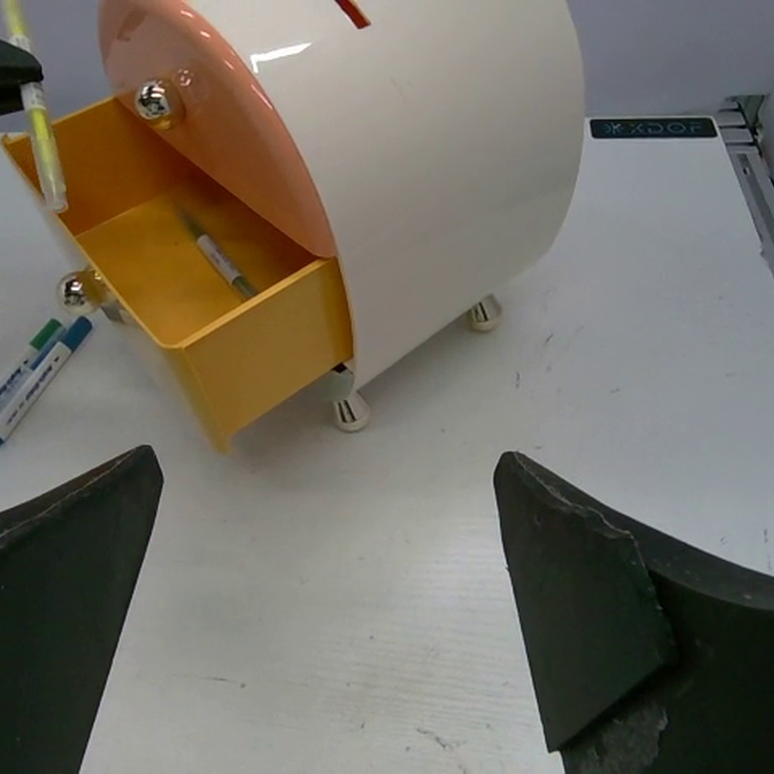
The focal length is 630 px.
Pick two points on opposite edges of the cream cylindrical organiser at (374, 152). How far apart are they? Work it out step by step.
Real size ≈ 31.6 cm
Opposite edges: (57, 224), (561, 224)
Apparent size = 561 - 57 = 504 px
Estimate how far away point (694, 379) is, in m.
0.419
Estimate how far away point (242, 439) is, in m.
0.432
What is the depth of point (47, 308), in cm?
53.0
